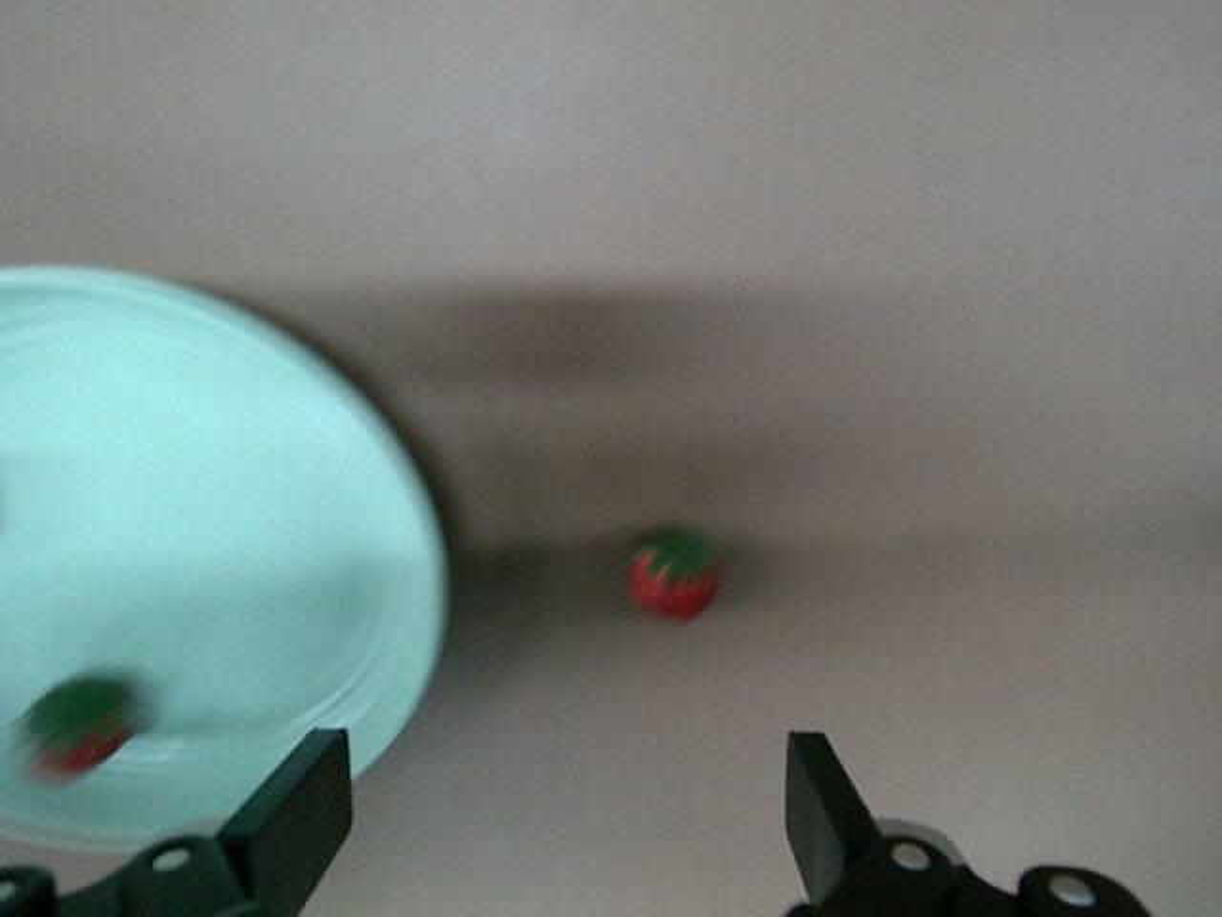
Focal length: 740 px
Q1. Calculate the distance from the strawberry at pixel column 676, row 564 to the plate at pixel column 222, row 535. (Unit: inches) No need to be exact. Digits only.
A1. 6

Q2. the strawberry at pixel column 676, row 564 broader than 3in
A2. No

Q3. Say the depth of the plate. (Unit: inches) No need to be exact. Digits only.
A3. 10

